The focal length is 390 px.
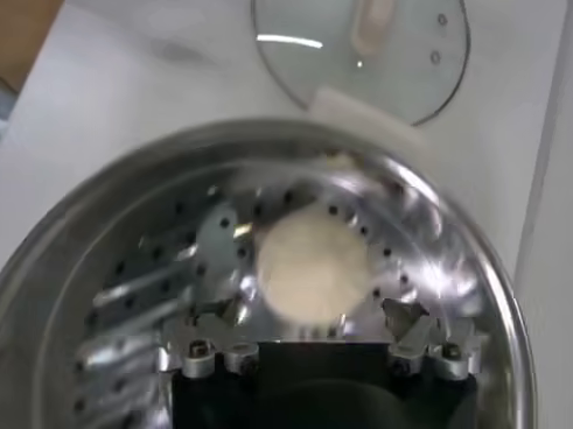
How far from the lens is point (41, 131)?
402mm

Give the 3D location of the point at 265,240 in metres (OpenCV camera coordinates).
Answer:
(-0.015, 0.018, 0.271)

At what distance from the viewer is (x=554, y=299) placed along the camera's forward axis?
1.554ft

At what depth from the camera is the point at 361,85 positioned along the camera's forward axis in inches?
18.67

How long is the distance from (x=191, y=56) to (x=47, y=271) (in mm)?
319

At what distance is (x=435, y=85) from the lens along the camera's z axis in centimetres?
49.4

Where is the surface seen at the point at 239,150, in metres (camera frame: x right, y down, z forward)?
(-0.028, -0.039, 0.238)

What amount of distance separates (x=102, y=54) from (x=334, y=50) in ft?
0.871

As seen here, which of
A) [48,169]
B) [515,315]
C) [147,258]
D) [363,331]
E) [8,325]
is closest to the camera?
[8,325]

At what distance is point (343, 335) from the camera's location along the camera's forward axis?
0.284 meters

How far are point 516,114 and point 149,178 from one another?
496 millimetres

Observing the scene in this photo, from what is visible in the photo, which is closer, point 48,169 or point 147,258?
point 147,258

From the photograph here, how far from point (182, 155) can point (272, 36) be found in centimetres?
30.9

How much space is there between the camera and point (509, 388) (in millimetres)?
226

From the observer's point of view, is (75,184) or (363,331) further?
(75,184)

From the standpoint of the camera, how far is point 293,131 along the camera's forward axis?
0.713 ft

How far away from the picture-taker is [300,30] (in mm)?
469

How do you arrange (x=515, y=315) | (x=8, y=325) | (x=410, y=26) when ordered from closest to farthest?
(x=8, y=325), (x=515, y=315), (x=410, y=26)

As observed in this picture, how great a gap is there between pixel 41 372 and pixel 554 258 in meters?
0.550

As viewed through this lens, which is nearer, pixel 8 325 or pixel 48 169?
pixel 8 325

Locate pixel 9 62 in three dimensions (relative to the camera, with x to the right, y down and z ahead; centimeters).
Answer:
(-79.7, -43.8, 112.6)

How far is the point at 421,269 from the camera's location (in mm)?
284

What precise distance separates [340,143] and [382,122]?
0.159 ft
